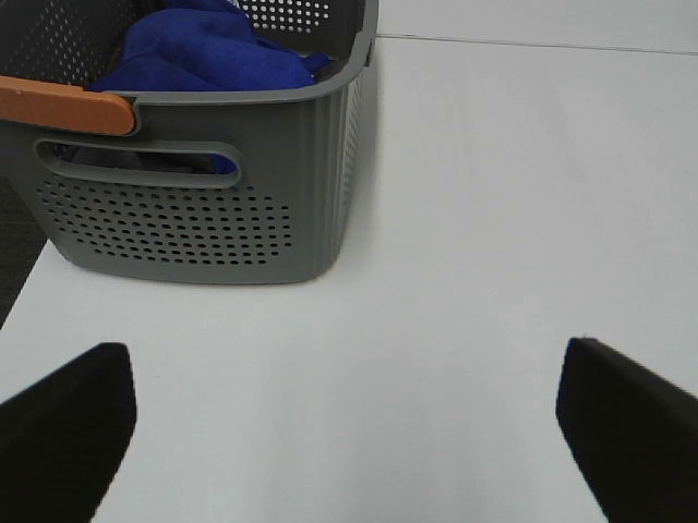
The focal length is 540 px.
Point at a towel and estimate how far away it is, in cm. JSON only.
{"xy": [202, 52], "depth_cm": 47.1}
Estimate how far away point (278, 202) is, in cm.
35.0
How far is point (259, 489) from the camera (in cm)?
33.6
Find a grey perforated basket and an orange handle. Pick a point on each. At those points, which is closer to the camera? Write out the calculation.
Grey perforated basket: pixel (208, 218), depth ≈ 36.3 cm
Orange handle: pixel (65, 107), depth ≈ 28.1 cm
Depths: 28.1 < 36.3
Closer: orange handle
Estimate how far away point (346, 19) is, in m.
0.606
